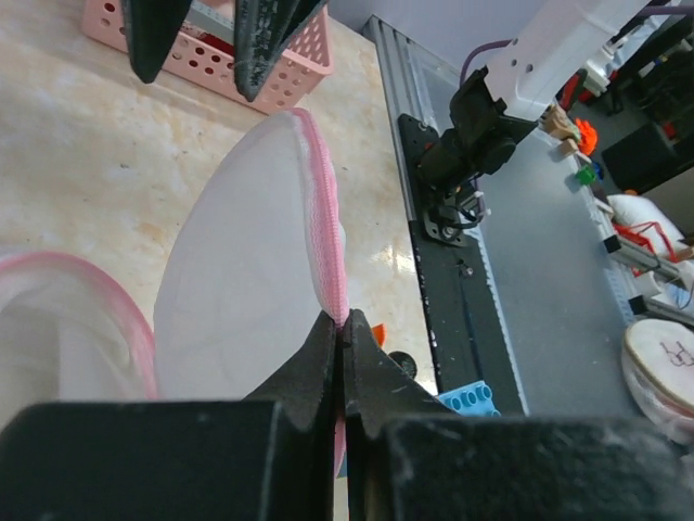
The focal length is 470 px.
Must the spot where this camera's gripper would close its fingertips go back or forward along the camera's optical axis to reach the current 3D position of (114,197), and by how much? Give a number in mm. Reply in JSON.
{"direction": "forward", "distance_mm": 188}

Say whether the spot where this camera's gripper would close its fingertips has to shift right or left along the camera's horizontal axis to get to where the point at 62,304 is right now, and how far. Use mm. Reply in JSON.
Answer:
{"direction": "left", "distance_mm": 166}

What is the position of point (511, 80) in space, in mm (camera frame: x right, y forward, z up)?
(161, 457, 176)

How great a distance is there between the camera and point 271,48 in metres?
0.185

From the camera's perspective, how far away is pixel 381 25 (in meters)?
0.741

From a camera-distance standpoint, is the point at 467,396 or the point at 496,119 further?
the point at 496,119

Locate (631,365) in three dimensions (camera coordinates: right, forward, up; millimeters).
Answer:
(410, 673, -151)

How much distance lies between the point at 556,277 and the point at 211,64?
555 mm

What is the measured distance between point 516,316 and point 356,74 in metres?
0.380

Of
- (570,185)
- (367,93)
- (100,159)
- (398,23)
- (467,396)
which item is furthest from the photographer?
(570,185)

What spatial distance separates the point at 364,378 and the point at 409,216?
472mm

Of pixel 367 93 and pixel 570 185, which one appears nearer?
pixel 367 93

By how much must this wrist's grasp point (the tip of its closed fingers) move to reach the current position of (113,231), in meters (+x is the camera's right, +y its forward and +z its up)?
(-0.162, 0.176, 0.039)

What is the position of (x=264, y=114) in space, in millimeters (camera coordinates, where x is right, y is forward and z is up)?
(-85, 478, 149)

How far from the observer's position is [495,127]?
0.483m

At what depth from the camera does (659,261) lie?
3.046 ft

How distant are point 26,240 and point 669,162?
14.107 feet

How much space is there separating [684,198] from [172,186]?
426.2 centimetres

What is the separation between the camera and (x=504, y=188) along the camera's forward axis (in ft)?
2.413

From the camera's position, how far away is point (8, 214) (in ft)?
0.946

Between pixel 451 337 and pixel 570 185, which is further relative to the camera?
pixel 570 185

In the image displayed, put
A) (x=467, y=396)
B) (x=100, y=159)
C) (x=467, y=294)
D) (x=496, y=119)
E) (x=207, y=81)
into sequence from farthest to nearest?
(x=467, y=294) → (x=496, y=119) → (x=207, y=81) → (x=100, y=159) → (x=467, y=396)

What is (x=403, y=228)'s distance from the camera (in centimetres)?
53.4

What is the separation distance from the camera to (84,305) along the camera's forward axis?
27.8 cm

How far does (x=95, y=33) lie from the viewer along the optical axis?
38.4 centimetres

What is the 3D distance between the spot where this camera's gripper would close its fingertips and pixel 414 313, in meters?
0.338

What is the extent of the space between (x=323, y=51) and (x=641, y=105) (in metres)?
5.861
